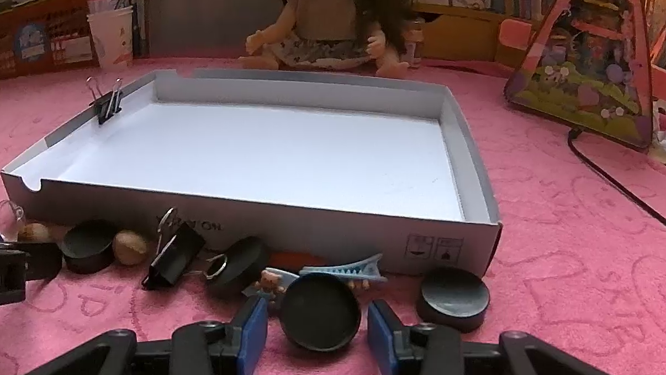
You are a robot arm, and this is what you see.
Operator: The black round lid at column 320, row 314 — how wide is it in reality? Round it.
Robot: Approximately 3 cm.
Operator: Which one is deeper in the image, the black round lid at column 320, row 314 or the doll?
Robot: The doll.
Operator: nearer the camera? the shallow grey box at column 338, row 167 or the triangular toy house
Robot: The shallow grey box.
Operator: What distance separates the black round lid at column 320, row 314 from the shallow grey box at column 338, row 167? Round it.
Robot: Approximately 14 cm.
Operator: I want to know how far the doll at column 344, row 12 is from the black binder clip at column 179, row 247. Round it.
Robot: Approximately 42 cm.
